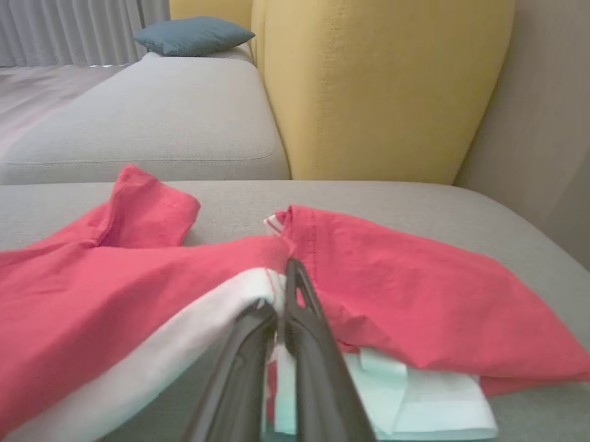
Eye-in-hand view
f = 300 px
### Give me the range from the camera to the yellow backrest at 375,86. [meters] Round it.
0.48 meters

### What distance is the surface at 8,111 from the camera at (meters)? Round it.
1.80 meters

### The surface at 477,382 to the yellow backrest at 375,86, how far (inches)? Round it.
17 inches

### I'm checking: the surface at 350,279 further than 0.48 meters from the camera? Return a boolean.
False

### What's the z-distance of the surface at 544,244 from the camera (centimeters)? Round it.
36 centimeters

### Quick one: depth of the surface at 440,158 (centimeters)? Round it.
56 centimeters

